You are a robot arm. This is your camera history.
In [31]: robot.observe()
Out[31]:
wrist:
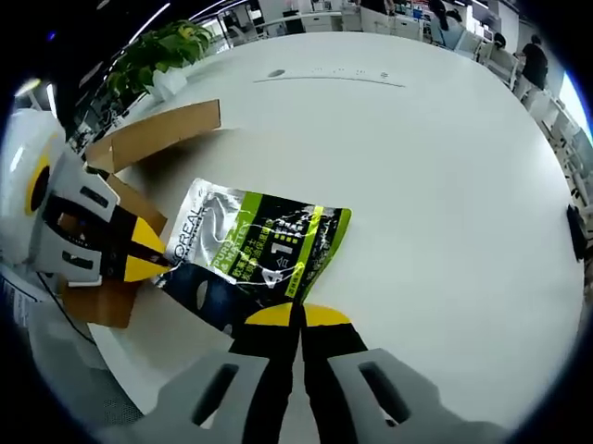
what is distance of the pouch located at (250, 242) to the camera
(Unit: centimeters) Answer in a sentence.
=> Measured from the camera, the pouch located at (250, 242) is 15.0 cm away.
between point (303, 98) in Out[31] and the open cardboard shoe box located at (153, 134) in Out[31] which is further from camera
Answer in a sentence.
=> In terms of distance to the camera, between point (303, 98) in Out[31] and the open cardboard shoe box located at (153, 134) in Out[31] the larger belongs to point (303, 98) in Out[31].
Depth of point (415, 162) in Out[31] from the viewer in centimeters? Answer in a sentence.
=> The distance from the camera to point (415, 162) in Out[31] comes out to 15.7 cm.
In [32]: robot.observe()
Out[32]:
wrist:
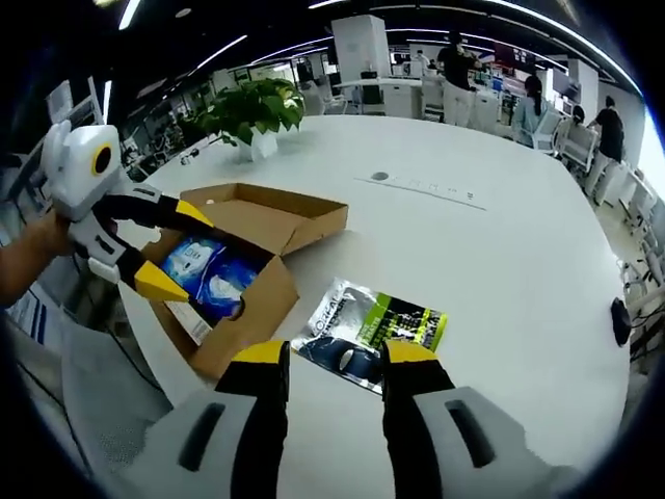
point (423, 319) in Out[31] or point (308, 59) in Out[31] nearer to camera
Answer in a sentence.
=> Between point (423, 319) in Out[31] and point (308, 59) in Out[31], the lens is nearest to point (423, 319) in Out[31].
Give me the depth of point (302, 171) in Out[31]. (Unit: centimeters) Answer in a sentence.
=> Point (302, 171) in Out[31] has a depth from the camera of 17.6 cm.
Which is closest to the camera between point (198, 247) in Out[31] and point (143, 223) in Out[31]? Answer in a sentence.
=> Weighing point (198, 247) in Out[31] against point (143, 223) in Out[31] for camera distance, the nearer is point (143, 223) in Out[31].
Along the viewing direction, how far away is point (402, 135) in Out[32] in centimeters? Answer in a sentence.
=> Seen from the camera, point (402, 135) in Out[32] lies at a depth of 66.5 cm.
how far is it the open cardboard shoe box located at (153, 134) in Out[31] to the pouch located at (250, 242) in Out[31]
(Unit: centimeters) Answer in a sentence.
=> A string stretched from the open cardboard shoe box located at (153, 134) in Out[31] to the pouch located at (250, 242) in Out[31] would measure 14.4 cm.
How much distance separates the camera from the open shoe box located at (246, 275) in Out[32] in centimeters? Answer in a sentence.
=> Measured from the camera, the open shoe box located at (246, 275) in Out[32] is 27.0 cm away.
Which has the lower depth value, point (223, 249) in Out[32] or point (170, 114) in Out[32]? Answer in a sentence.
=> Of the two, point (223, 249) in Out[32] and point (170, 114) in Out[32], the one nearest the camera is point (223, 249) in Out[32].
